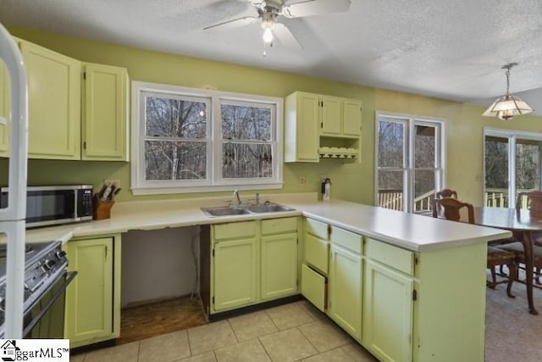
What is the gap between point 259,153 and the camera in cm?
310

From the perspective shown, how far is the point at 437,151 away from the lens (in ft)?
13.9

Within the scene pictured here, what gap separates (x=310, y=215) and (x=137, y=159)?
1.70 m

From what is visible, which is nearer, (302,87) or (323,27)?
(323,27)

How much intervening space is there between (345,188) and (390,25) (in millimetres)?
1969

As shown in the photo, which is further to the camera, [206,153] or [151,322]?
[206,153]

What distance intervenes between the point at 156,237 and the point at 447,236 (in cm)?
239

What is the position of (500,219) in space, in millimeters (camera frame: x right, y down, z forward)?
(2288, 389, 2666)

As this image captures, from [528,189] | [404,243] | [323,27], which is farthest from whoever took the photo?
[528,189]

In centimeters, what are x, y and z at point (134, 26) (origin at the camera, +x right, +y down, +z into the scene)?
(-108, -122, 212)

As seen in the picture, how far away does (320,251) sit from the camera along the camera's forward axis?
229 centimetres

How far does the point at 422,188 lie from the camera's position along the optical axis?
415cm

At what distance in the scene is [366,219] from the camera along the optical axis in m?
2.09

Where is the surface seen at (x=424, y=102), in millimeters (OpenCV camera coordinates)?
(2321, -1189, 4031)

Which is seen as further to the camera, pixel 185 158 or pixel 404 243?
pixel 185 158

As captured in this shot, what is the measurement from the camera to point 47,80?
1.85 metres

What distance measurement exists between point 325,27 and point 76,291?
2.63 metres

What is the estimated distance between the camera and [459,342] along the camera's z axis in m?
1.56

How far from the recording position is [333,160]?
3414 mm

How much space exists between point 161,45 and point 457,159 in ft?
14.8

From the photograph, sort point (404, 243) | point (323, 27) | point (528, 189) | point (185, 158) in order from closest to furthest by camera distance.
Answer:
point (404, 243) → point (323, 27) → point (185, 158) → point (528, 189)

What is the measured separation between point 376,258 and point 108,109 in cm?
229

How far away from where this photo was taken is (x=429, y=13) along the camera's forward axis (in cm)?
191
